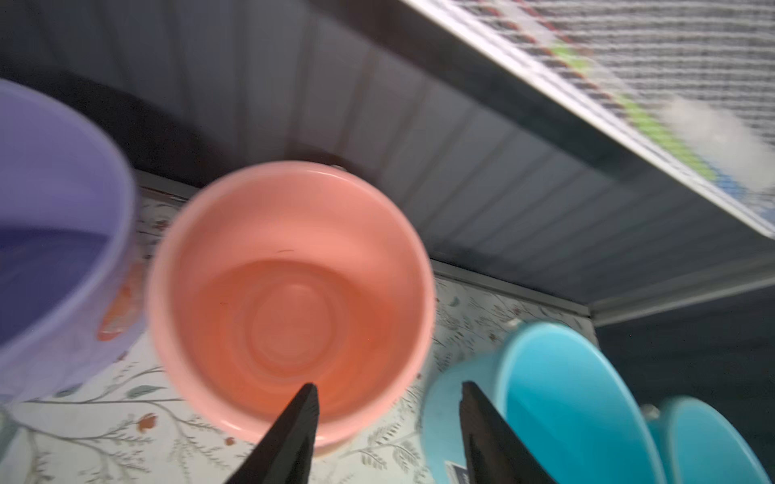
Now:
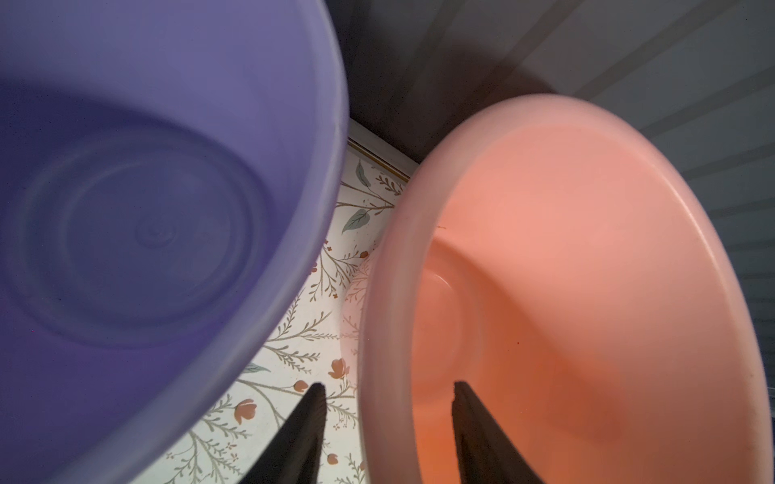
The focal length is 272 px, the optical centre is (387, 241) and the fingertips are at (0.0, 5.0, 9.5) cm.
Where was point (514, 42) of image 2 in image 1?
[284, 129]
